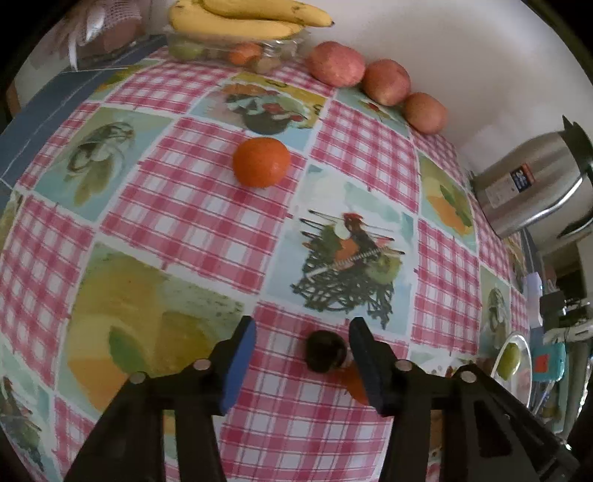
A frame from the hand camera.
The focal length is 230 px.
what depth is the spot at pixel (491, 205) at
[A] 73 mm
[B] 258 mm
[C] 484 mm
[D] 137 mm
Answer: B
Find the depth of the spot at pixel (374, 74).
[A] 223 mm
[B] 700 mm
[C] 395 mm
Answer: A
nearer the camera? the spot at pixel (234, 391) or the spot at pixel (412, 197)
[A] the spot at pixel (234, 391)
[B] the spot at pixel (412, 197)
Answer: A
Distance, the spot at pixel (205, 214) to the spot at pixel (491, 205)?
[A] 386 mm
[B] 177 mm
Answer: A
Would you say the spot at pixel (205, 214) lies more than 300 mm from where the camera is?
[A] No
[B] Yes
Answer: A
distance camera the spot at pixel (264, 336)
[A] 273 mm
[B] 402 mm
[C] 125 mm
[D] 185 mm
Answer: C
